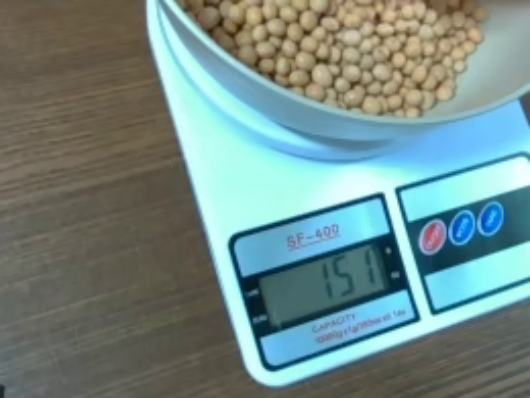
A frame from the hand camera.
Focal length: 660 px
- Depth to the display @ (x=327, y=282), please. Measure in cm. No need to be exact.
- Roughly 27 centimetres.
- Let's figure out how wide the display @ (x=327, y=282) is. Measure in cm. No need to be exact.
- Roughly 2 centimetres.
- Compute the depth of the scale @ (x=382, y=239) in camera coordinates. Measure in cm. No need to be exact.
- Roughly 27 centimetres.
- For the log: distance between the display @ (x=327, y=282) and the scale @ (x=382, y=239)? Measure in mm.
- Roughly 29 millimetres.
